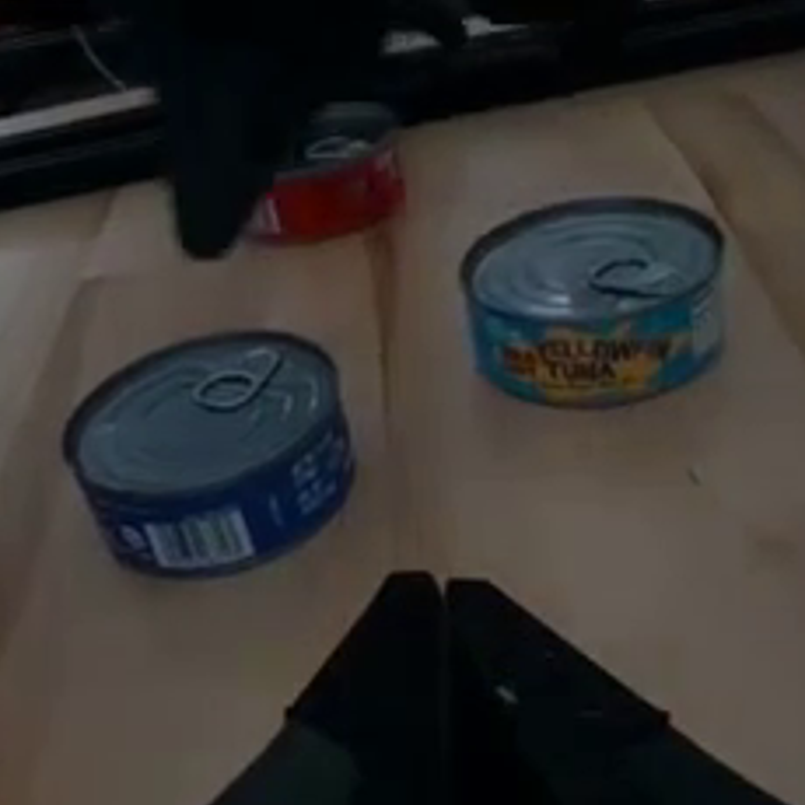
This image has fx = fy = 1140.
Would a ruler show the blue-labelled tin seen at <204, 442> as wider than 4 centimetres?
yep
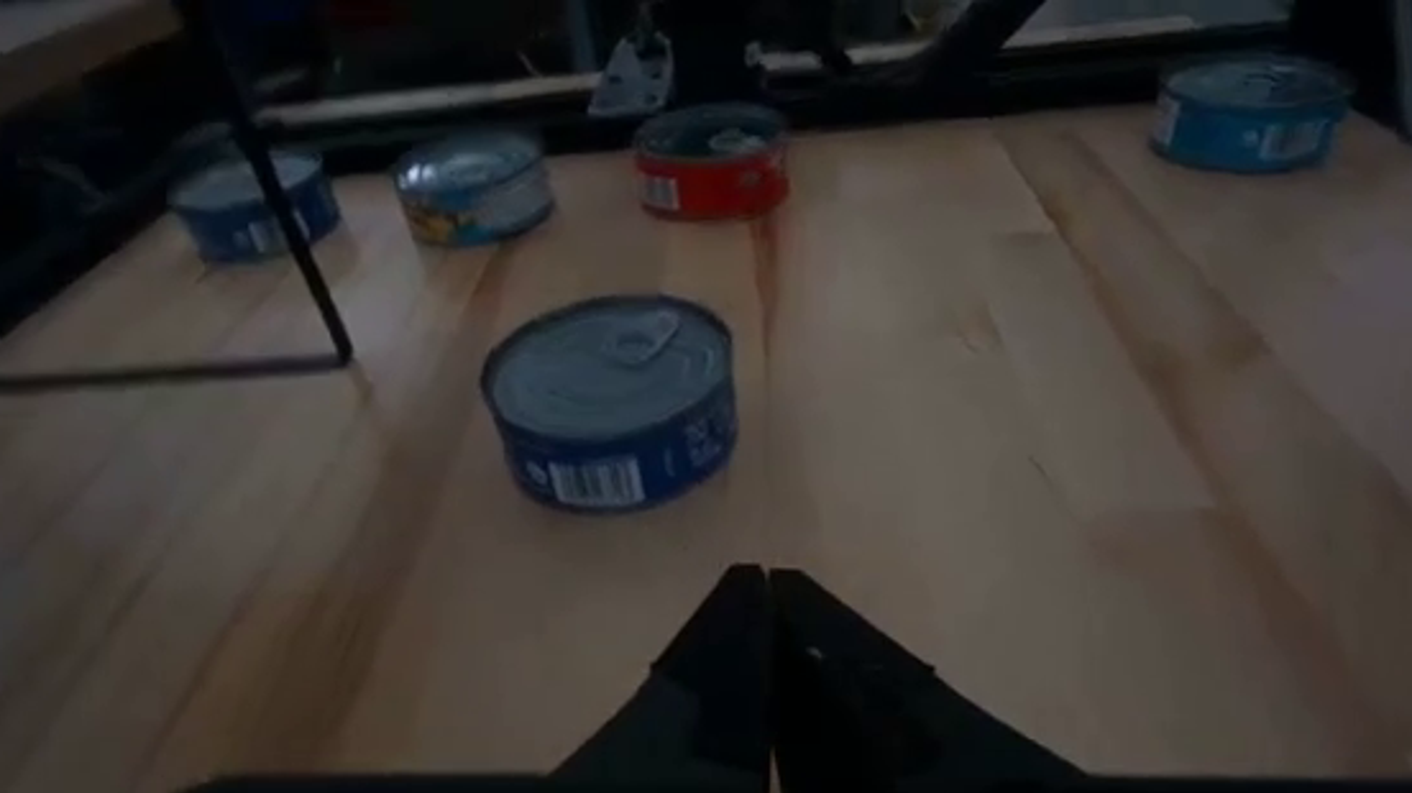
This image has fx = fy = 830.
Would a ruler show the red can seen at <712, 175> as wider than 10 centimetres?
nope
